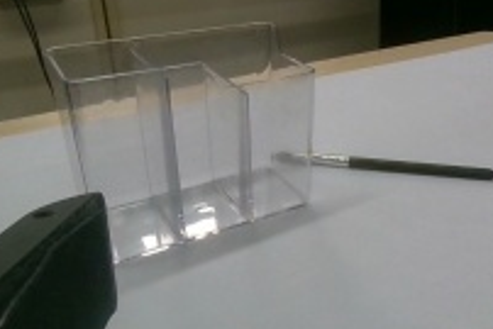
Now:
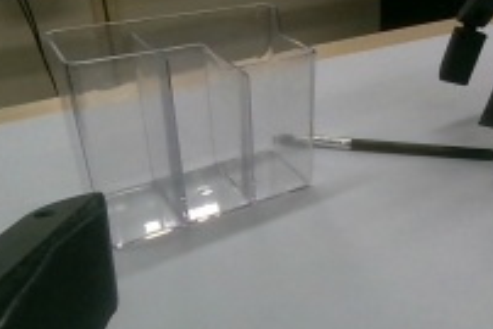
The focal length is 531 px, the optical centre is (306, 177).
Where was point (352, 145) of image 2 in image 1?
[350, 162]
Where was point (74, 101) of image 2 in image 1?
[73, 116]
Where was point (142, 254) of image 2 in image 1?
[139, 271]
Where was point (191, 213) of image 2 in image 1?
[188, 230]
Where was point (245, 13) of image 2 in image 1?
[245, 31]
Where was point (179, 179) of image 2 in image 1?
[176, 195]
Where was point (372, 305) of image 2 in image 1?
[368, 326]
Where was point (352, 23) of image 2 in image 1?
[352, 39]
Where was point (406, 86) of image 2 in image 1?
[404, 104]
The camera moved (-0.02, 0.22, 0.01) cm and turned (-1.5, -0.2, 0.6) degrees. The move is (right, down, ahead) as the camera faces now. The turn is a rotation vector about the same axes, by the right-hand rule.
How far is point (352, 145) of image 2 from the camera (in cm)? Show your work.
In image 1: (350, 162)
Lens distortion: small
Corrected for the turn = (350, 162) rotated by (1.5, 0.2, -0.6) degrees = (352, 148)
Disparity in y = 148 - 145 = 3 px, too small to triangulate
Depth ≈ 37.6 cm
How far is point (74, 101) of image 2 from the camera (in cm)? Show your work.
In image 1: (73, 116)
Lens distortion: small
Corrected for the turn = (73, 116) rotated by (1.5, 0.2, -0.6) degrees = (74, 104)
Disparity in y = 104 - 101 = 3 px, too small to triangulate
Depth ≈ 23.4 cm
